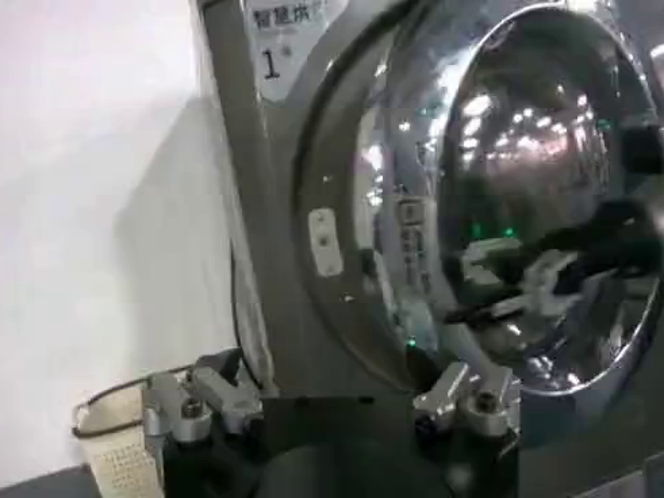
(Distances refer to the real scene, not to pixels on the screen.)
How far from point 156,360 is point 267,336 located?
1.003 metres

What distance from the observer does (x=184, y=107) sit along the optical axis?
55.56 inches

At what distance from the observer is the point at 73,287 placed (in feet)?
4.451

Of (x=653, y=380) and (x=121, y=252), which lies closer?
(x=653, y=380)

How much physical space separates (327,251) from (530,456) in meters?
0.468

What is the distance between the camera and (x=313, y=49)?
0.546 meters

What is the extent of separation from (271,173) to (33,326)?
120.6cm

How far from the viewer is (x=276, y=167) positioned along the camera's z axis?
21.90 inches

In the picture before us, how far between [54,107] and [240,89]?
1097 millimetres

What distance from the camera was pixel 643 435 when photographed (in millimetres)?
744

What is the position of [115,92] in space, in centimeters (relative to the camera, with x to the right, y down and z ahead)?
(-67.7, -48.8, 136.0)

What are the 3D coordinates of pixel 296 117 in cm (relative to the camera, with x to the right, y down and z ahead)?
(-4.4, -16.3, 55.3)

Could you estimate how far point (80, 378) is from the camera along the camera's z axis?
137.4cm

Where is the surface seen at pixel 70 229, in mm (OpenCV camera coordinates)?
(-816, -61, 1347)

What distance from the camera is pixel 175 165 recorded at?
4.636ft

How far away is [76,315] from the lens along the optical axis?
1.363 metres

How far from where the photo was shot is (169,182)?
141.1 cm

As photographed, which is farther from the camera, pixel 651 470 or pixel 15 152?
pixel 15 152

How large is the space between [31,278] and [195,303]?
0.504 metres

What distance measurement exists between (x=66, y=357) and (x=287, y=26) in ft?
4.251

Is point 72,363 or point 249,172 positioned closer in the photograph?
point 249,172
